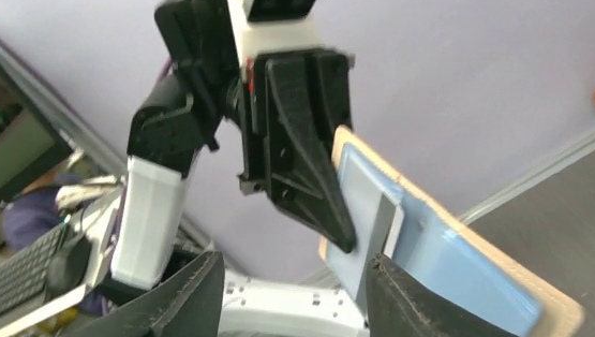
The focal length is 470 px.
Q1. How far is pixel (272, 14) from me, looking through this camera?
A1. roughly 29.0 centimeters

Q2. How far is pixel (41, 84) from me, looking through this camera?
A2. roughly 69.0 centimeters

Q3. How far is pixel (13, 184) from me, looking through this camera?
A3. roughly 69.0 centimeters

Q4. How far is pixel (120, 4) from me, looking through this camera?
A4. roughly 65.1 centimeters

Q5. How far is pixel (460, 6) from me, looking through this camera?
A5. roughly 69.0 centimeters

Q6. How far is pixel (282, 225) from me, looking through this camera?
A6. roughly 85.6 centimeters

